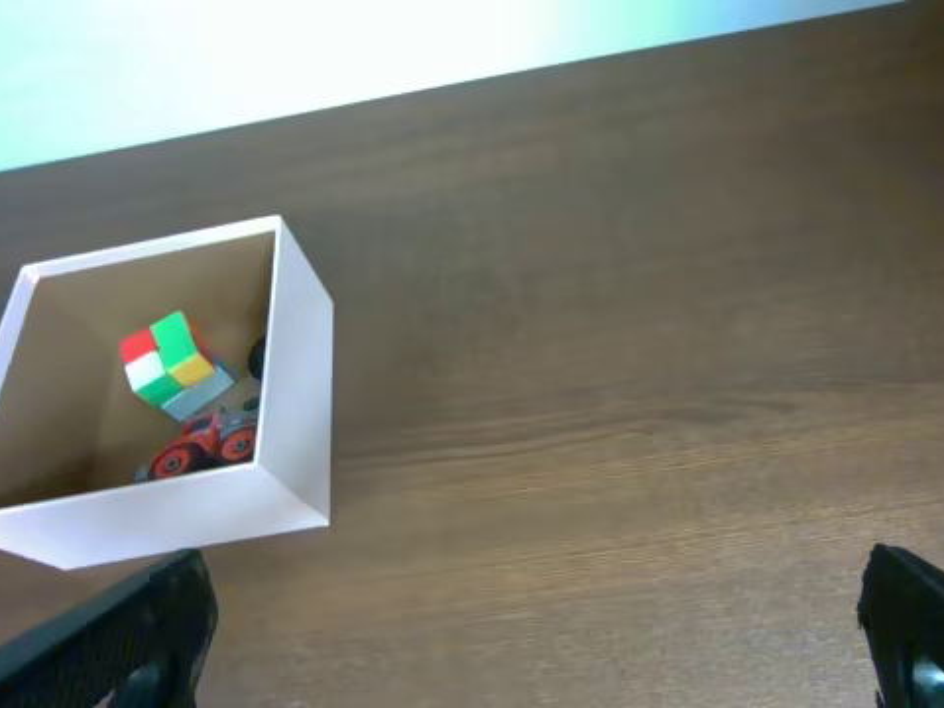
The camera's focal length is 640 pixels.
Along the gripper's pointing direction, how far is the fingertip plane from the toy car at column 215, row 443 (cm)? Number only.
27.3
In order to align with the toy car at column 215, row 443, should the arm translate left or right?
left
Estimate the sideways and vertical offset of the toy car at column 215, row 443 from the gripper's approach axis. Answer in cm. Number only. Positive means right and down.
-19.8, 15.2
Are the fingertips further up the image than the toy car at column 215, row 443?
no
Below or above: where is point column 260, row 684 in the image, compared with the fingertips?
below
